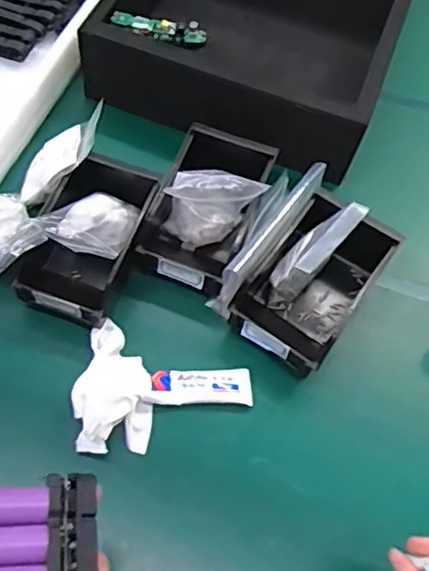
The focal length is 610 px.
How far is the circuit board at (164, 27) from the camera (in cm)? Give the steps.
Opposite edges: (110, 22), (207, 35)
True size ≈ 12.3 cm
Apparent size = √((207 − 110)² + (35 − 22)²) = 98 px
Depth = focal length × true size ÷ apparent size = 610 × 12.3 ÷ 98 = 76.6 cm
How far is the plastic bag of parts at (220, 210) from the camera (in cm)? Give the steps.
Opposite edges: (165, 188), (267, 188)
True size ≈ 11.2 cm
Apparent size = 267 − 165 = 102 px
Depth = focal length × true size ÷ apparent size = 610 × 11.2 ÷ 102 = 67.0 cm
